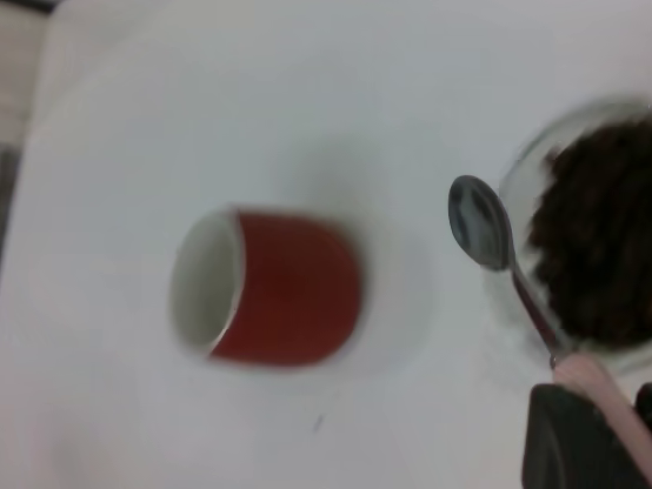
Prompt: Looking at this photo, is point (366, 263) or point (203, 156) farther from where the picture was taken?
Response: Point (203, 156)

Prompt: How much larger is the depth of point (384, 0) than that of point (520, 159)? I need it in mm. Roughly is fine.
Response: 97 millimetres

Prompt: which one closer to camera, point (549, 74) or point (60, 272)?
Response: Point (549, 74)

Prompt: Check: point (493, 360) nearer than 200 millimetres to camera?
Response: No

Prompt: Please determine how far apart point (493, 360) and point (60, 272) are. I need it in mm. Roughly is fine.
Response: 601 millimetres

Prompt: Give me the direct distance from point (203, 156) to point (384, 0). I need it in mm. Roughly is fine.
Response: 220 millimetres

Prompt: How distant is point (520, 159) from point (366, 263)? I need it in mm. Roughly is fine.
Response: 117 millimetres

